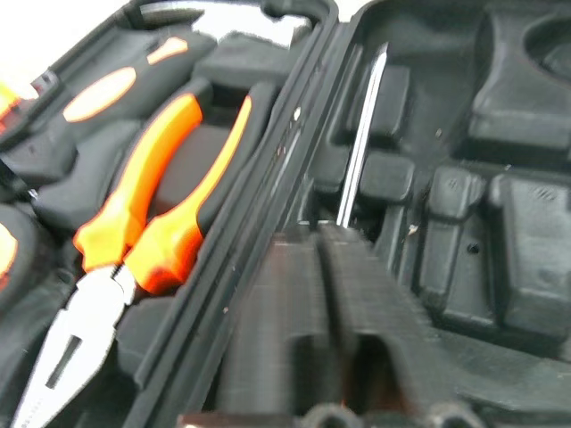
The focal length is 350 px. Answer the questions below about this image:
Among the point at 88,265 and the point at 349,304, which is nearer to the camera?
the point at 349,304

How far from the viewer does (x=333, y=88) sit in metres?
0.147

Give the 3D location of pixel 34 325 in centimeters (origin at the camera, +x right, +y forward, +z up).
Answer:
(-7.7, 10.8, -3.4)

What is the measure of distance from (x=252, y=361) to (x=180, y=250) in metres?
0.061

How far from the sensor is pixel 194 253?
114mm

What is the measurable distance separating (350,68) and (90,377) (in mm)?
155

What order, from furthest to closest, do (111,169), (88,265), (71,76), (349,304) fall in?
(71,76)
(111,169)
(88,265)
(349,304)

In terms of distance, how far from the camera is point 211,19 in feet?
0.658

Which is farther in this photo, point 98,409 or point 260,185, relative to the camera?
point 260,185

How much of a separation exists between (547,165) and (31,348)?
0.185 metres

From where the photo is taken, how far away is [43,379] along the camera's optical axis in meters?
0.096

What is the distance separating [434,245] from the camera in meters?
0.107

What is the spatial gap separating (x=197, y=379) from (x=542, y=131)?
14.3 cm

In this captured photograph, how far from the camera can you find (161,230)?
114 millimetres

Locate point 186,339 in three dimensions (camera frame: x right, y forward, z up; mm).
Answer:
(-26, 93, -33)

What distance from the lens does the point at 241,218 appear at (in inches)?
4.43

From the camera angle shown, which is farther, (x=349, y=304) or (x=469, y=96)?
(x=469, y=96)

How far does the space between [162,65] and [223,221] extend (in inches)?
4.19

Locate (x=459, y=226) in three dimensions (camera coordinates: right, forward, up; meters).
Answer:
(0.054, 0.108, -0.003)

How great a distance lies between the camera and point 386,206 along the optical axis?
0.118 metres

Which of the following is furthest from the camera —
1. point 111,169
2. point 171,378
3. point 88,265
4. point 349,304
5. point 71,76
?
point 71,76

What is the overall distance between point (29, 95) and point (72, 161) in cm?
5.7

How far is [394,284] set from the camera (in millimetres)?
66
